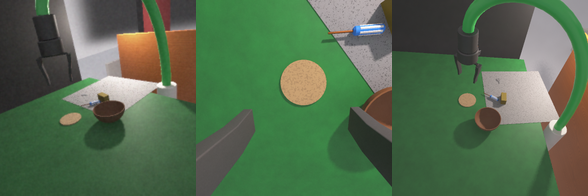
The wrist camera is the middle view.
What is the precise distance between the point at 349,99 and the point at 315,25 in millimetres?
158

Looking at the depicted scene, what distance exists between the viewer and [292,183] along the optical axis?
35.3 cm

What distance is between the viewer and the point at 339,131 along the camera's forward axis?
0.974 ft

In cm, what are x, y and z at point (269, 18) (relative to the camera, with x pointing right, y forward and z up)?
(-4.3, 24.1, 14.4)

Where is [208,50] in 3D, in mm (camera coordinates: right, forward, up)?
(-168, 266, 94)

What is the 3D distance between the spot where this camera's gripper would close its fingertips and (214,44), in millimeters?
252

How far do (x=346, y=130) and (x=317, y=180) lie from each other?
159mm

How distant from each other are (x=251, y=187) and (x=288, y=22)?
41.5cm

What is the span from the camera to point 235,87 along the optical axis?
285 millimetres

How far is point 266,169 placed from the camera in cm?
34.4

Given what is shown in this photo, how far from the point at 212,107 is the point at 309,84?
0.730ft

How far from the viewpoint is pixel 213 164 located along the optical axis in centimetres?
6.6

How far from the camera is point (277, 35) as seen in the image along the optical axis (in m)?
0.248

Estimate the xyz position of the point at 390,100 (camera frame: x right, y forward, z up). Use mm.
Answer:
(196, 262, -5)

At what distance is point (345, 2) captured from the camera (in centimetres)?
22.3

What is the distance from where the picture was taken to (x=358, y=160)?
1.037 feet

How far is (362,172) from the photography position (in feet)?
1.065

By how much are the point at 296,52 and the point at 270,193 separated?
377mm

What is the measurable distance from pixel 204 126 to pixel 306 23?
317 millimetres
